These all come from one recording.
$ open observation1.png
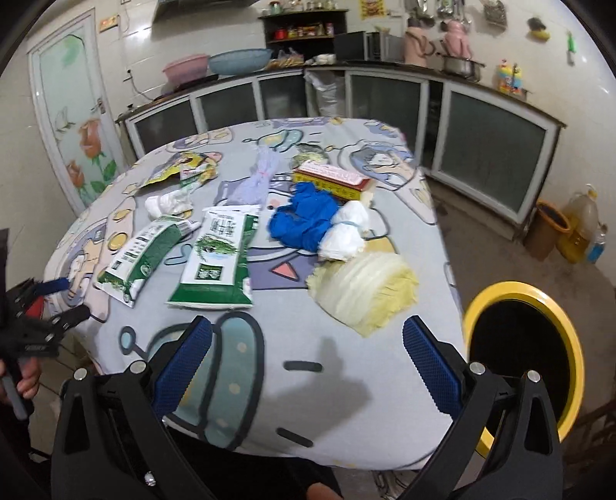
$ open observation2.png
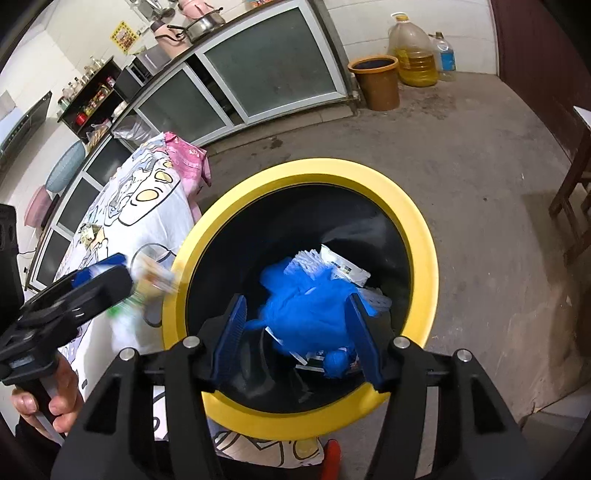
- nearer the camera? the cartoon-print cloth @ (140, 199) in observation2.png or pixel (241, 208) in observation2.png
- Pixel (241, 208) in observation2.png
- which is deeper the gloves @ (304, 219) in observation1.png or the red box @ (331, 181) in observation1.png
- The red box
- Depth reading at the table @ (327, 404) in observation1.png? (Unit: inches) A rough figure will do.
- 6 inches
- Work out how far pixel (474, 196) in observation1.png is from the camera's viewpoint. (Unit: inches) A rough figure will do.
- 41 inches
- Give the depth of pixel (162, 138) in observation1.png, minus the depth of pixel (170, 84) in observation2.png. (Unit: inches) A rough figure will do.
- 9 inches
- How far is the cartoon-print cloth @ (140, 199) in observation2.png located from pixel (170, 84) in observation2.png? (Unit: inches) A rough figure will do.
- 46 inches
